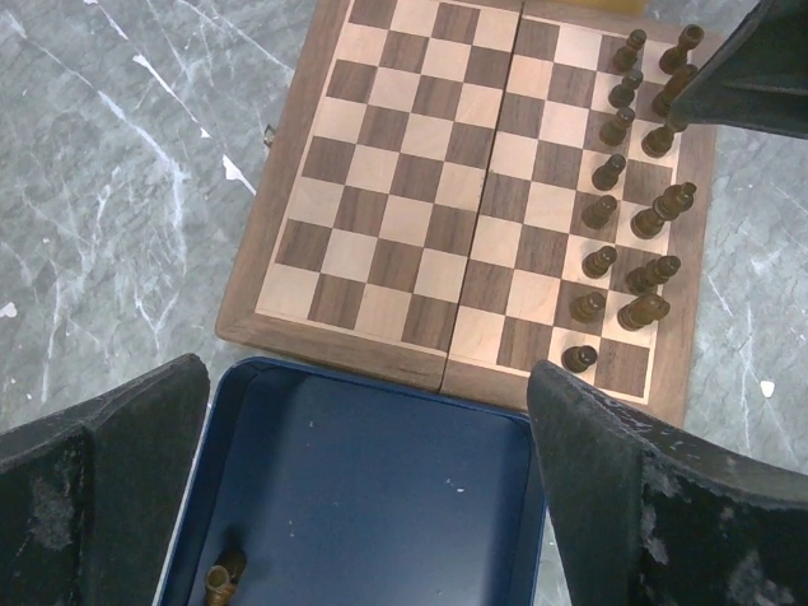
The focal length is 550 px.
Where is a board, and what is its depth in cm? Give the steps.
Location: (414, 246)
Opposite edges: (270, 155), (701, 237)
Size in pixels = √((701 - 270)² + (237 - 155)²) = 439 px
Real size ≈ 28.5 cm
Distance = focal length × real size / size in pixels = 550 × 28.5 / 439 = 35.7 cm
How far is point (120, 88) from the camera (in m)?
0.408
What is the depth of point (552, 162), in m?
0.360
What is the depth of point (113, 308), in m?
0.369
